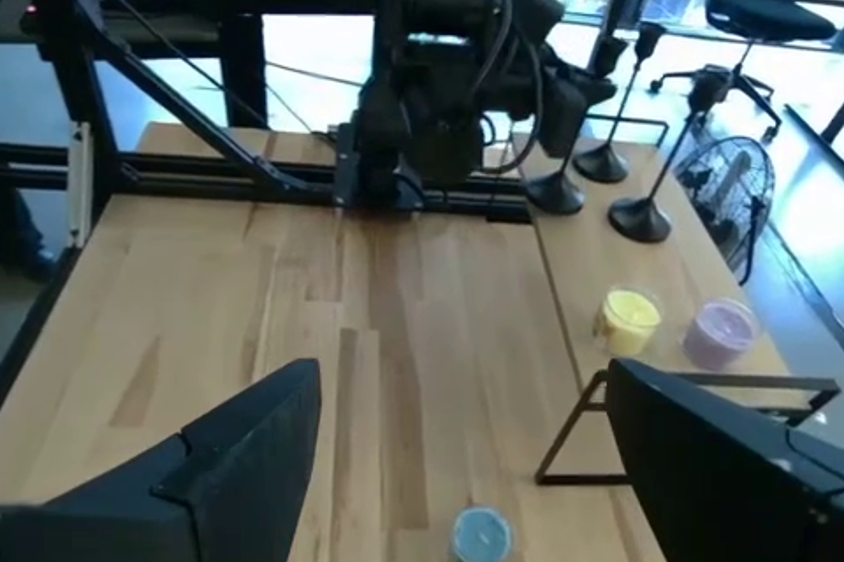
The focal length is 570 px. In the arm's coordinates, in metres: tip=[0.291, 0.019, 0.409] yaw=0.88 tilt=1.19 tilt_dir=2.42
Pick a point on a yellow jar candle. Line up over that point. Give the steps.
Yellow jar candle: at (626, 324)
Where the gripper would land: below the image
Error right in the image ≈ 0.183 m
Error up in the image ≈ 0.256 m
Image right, in the arm's axes = (cos(yaw), sin(yaw)) = (cos(0.88), sin(0.88)) = (0.637, 0.771)
Image up, in the arm's axes = (-sin(yaw), cos(yaw)) = (-0.771, 0.637)
Move = error right × image right + error up × image up = 0.183 × (0.637, 0.771) + 0.256 × (-0.771, 0.637) = (-0.081, 0.304) m
Target = tip + move = (0.291, 0.019) + (-0.081, 0.304) = (0.210, 0.323) m
Distance to move = √((-0.081)² + 0.304²) = 0.315 m
Already lined up (within 0.02 m)? 0.315 ≥ 0.02, so no
